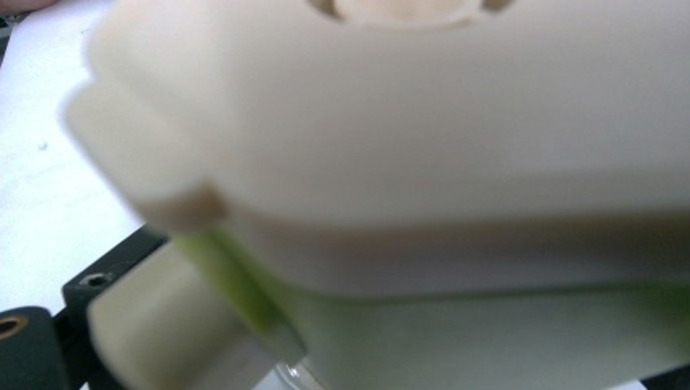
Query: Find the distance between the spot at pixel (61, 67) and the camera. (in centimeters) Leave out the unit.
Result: 26.5
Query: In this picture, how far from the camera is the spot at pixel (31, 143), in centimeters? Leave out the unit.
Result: 21.3
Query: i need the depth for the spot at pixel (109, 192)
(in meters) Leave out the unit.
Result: 0.184
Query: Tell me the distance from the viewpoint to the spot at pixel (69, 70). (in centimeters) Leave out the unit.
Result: 26.2
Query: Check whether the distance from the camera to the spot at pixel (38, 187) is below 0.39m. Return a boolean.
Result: true
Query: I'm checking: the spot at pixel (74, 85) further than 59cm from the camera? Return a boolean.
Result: false
